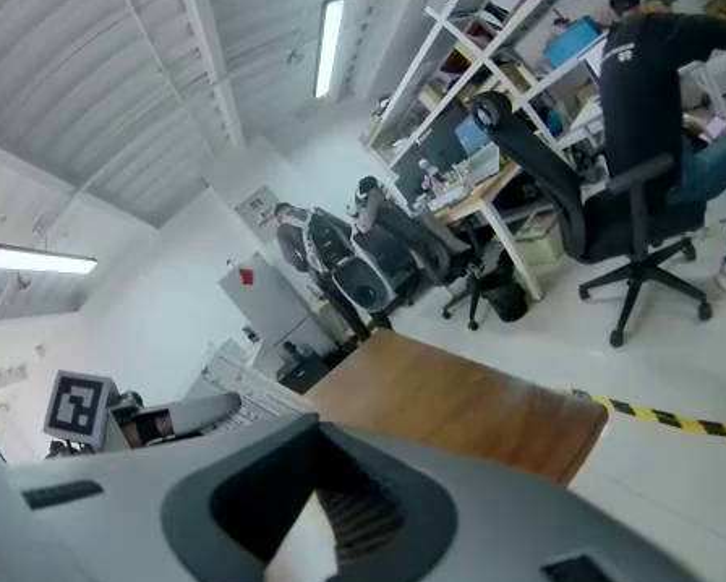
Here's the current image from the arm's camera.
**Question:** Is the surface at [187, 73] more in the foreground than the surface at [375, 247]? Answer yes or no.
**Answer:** yes

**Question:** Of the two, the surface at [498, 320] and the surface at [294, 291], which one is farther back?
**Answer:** the surface at [294, 291]

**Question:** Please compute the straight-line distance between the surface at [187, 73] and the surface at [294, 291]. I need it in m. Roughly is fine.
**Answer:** 2.2 meters

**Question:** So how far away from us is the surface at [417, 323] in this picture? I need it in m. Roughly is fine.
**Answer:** 2.3 meters

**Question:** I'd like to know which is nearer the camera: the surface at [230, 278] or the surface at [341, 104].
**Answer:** the surface at [230, 278]

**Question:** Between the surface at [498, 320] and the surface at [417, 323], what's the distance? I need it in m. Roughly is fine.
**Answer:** 0.8 meters

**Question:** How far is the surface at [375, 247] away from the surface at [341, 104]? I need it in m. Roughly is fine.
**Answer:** 2.2 meters

